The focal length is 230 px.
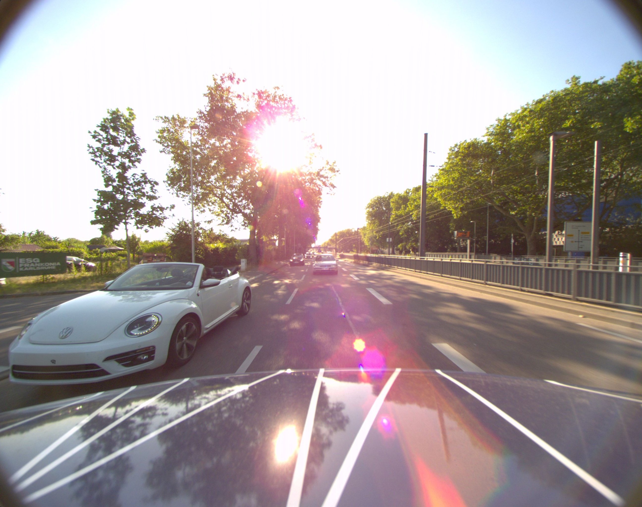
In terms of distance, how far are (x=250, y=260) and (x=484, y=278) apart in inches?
791

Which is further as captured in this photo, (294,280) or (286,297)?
(294,280)

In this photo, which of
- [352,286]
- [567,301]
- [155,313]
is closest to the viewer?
[155,313]

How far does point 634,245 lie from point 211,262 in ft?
170

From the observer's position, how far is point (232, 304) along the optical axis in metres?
5.05

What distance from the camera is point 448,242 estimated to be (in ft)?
205

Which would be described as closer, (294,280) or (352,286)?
(352,286)

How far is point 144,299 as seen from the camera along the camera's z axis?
3.47 meters

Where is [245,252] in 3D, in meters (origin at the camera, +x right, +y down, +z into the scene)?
(-8.29, -0.33, 24.19)

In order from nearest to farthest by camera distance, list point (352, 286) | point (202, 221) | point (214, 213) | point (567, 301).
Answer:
point (567, 301) < point (352, 286) < point (202, 221) < point (214, 213)

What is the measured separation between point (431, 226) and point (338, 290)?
46.5 m

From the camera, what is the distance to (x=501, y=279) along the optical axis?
784 centimetres

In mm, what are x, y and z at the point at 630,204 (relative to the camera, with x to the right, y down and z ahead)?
(45589, -7609, 33322)

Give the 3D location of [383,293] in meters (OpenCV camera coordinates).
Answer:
(2.42, 1.47, 8.90)

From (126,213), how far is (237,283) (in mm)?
10122

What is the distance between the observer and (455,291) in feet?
29.3

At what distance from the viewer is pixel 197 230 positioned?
22.2m

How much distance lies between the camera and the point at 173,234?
19.0 meters

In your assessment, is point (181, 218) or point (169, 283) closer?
point (169, 283)

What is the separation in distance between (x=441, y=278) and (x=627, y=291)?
658cm

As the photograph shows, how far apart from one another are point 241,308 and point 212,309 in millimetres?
1419

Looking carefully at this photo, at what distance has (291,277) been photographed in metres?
15.0

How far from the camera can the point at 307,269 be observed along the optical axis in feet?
69.1
